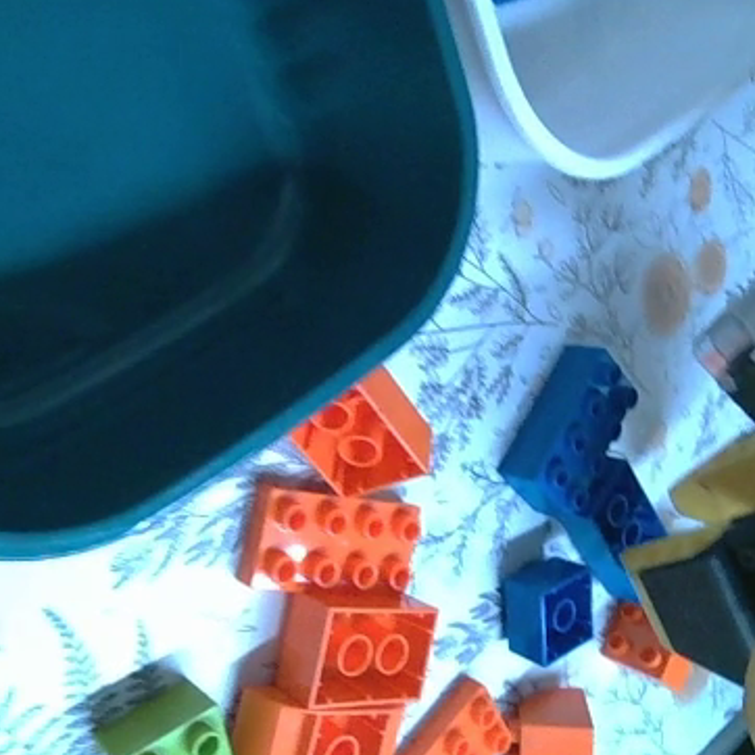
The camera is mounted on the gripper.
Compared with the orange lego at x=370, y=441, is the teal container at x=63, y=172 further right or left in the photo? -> left
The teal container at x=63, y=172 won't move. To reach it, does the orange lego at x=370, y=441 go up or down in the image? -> up
